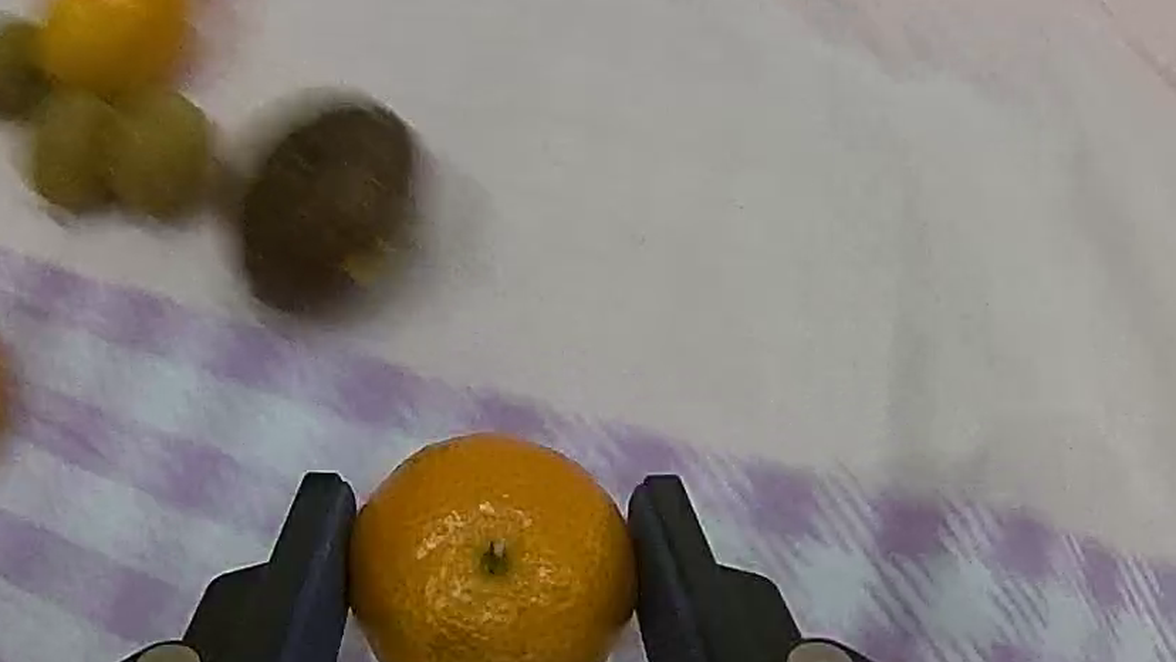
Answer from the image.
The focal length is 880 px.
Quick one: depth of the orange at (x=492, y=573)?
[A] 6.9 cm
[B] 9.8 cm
[B]
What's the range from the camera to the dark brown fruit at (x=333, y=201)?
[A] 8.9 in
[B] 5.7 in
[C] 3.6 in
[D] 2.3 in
[B]
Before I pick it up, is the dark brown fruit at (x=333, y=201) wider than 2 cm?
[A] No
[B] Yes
[B]
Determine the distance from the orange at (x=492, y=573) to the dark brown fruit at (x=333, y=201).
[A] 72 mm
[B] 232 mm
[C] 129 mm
[A]
